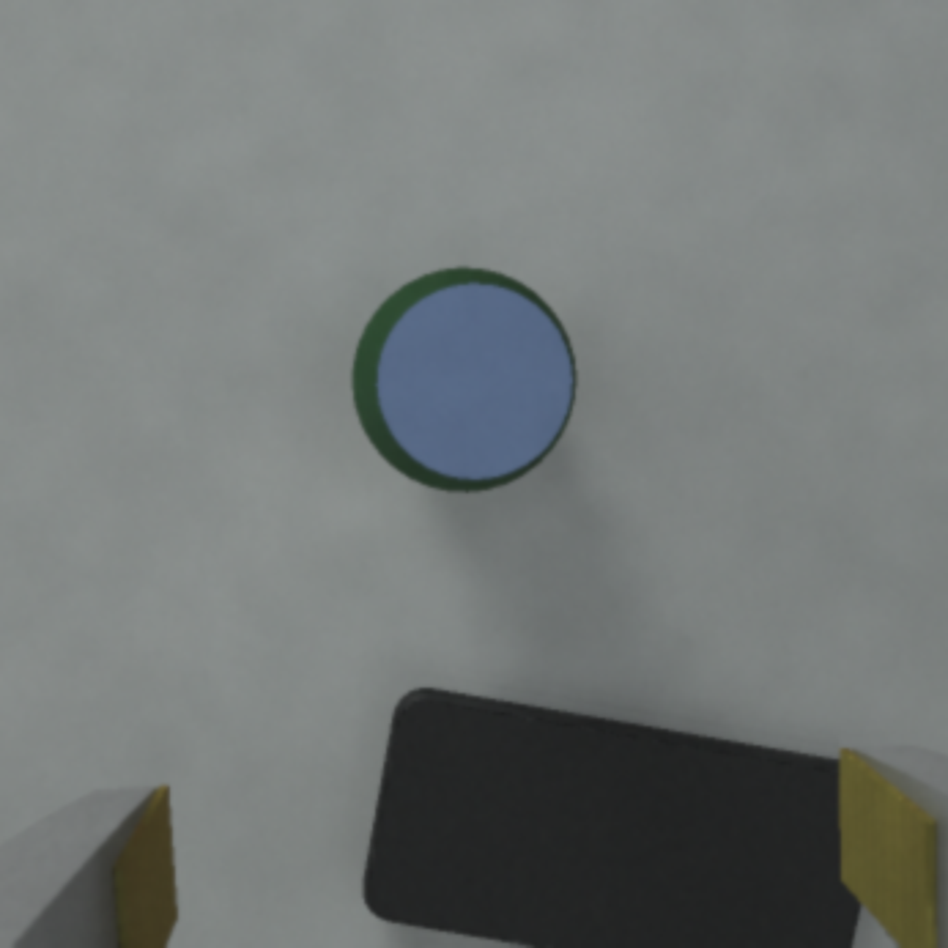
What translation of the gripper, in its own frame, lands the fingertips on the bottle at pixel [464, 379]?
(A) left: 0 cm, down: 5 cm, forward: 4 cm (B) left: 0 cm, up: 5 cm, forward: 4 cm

(B)

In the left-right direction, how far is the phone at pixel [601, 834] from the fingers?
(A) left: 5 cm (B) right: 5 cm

(B)

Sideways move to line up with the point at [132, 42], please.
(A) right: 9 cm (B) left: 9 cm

(B)

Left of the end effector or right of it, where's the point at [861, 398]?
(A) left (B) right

(B)

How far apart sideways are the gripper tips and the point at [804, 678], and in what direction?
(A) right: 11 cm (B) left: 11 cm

(A)

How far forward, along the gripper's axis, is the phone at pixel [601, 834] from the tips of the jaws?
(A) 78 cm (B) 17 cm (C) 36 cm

(B)

